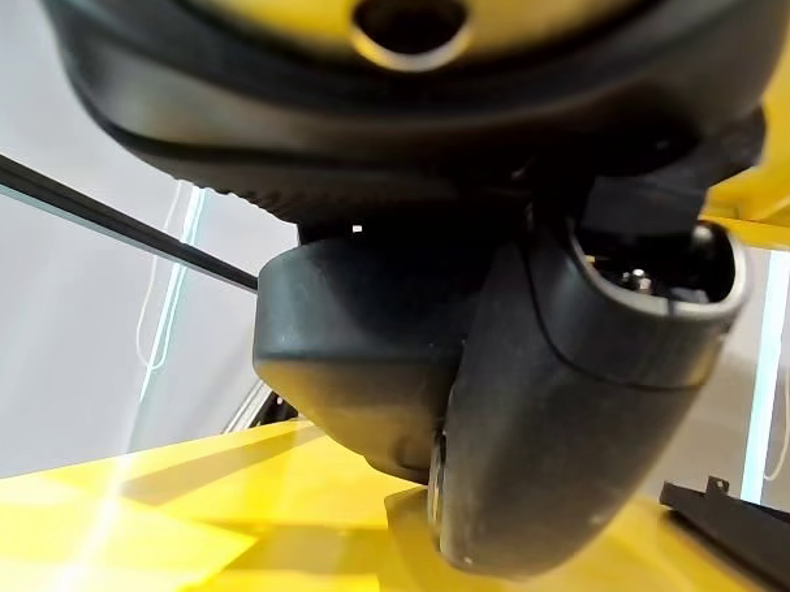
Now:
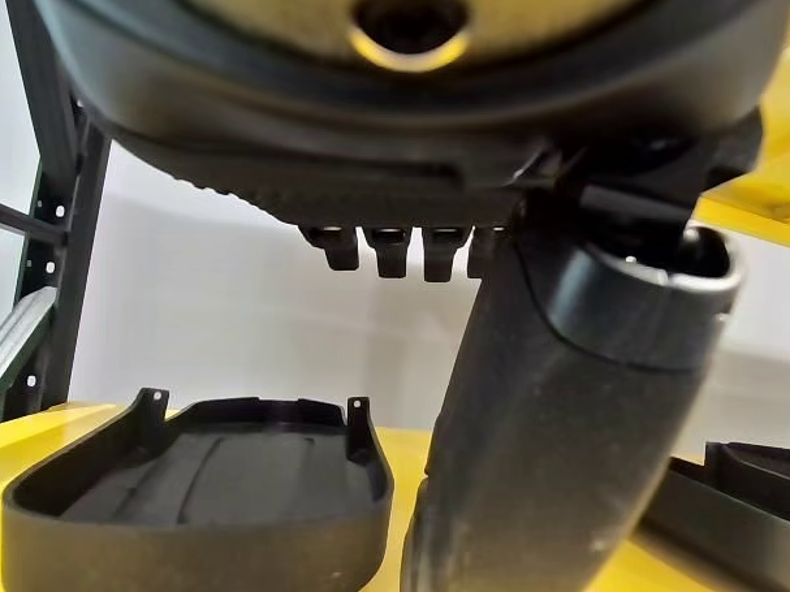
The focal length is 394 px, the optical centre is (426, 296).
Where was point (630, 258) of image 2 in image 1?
on the gripper
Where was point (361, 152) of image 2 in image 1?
on the gripper
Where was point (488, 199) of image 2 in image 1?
on the gripper
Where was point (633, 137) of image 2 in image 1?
on the gripper
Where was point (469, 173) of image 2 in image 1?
on the gripper
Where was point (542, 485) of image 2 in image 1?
on the gripper
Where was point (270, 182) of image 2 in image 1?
on the gripper
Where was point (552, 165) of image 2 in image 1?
on the gripper
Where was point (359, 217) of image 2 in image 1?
on the gripper
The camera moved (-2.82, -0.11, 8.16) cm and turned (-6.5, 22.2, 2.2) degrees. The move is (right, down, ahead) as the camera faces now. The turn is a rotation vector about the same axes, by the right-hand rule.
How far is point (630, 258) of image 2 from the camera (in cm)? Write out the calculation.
Same point in image 1: it moves with the camera, so can't triangulate
Depth ≈ 5.4 cm
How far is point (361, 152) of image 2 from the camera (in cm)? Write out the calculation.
Same point in image 1: it moves with the camera, so can't triangulate
Depth ≈ 5.8 cm
